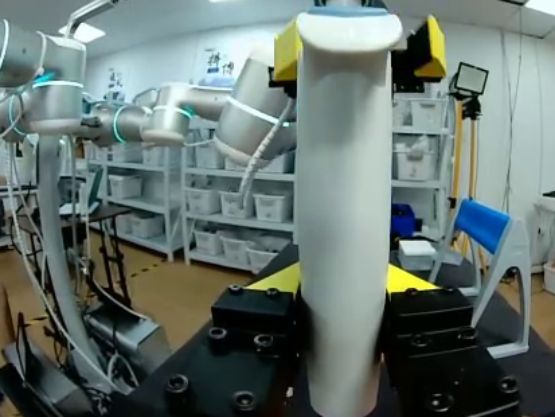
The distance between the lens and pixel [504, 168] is 2.11 metres.
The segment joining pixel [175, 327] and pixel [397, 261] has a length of 1.50 metres.
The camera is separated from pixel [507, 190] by 2.13 metres.
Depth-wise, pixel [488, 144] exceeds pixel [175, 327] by 0.43 metres.
